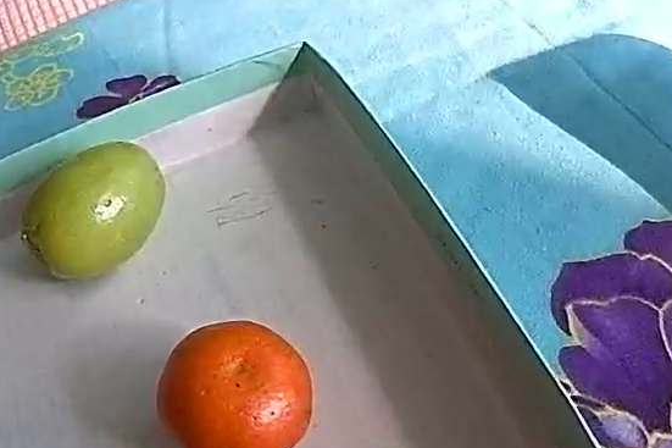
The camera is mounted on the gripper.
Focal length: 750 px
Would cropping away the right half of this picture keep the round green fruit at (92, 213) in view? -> Yes.
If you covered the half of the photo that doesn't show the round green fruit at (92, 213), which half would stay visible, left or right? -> Left.
